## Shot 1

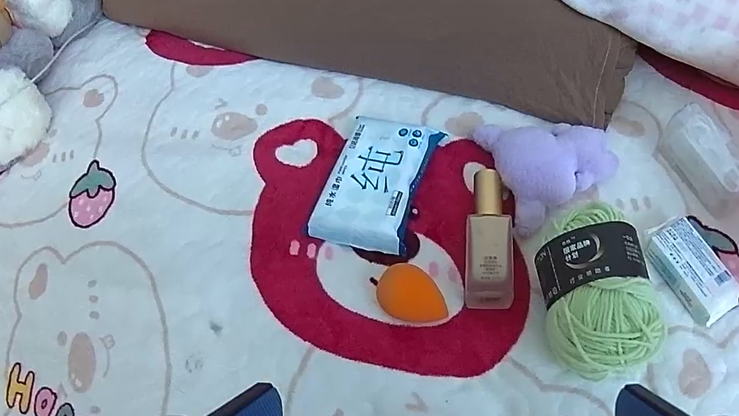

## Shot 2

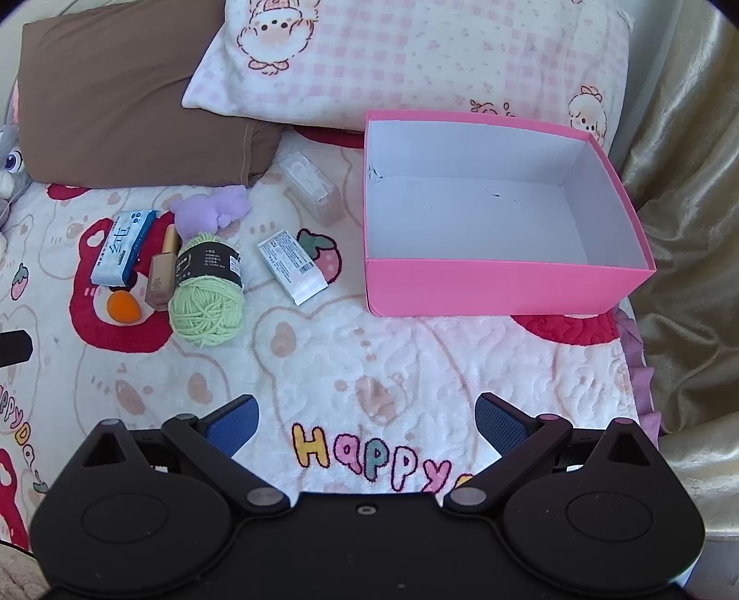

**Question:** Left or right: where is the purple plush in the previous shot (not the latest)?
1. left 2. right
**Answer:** 2.

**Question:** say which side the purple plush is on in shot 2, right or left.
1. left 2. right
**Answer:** 1.

